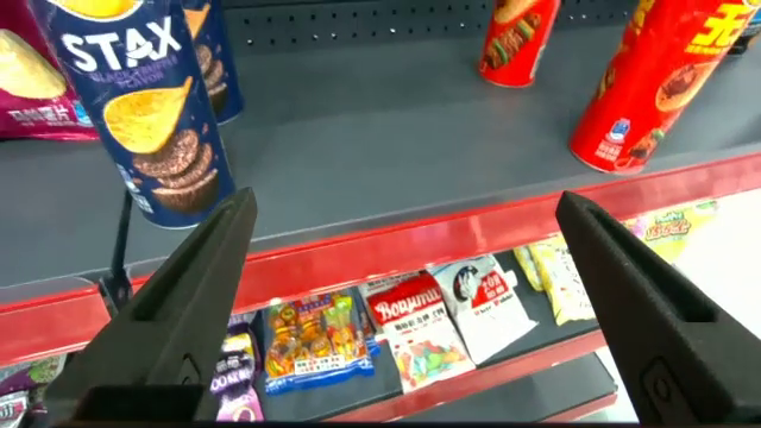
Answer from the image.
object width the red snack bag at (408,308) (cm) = 11
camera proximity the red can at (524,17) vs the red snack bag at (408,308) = red can
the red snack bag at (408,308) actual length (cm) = 16
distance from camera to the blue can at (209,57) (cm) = 30
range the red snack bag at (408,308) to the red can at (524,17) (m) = 0.45
